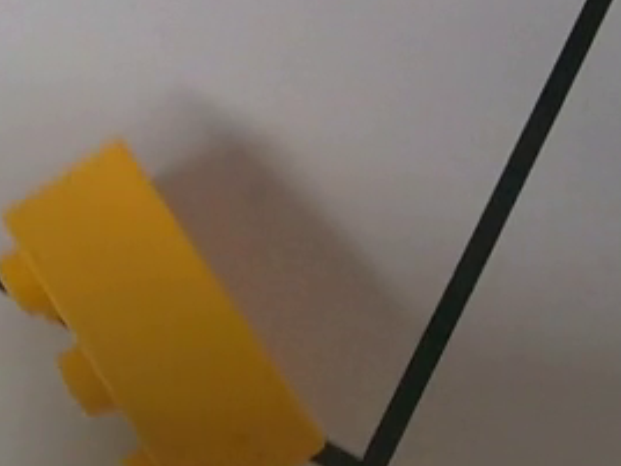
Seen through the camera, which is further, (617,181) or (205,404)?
(617,181)

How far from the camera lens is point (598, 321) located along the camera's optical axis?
153mm

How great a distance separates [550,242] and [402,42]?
41 mm

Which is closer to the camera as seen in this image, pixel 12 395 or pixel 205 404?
pixel 205 404

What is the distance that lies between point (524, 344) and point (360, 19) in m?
0.059

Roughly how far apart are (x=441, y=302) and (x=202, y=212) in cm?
4.1

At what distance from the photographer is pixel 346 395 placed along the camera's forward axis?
0.482 ft

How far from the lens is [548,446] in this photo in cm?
14.9

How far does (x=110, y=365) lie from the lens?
11.4 centimetres

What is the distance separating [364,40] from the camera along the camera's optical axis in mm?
157

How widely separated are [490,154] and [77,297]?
0.075m

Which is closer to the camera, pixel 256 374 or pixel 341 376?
pixel 256 374

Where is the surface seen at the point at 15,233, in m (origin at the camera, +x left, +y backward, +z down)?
(0.038, -0.115, 0.000)

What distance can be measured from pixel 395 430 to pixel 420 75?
58 mm

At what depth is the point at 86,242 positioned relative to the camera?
0.116 m

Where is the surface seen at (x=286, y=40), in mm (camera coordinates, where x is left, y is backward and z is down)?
(4, -155, -33)

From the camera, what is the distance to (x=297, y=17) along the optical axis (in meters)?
0.156

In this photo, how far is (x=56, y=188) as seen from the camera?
0.117m

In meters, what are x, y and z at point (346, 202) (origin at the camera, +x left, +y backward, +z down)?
(-0.005, -0.152, -0.005)

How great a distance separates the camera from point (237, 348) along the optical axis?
117 millimetres

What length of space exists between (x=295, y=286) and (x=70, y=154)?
43 millimetres
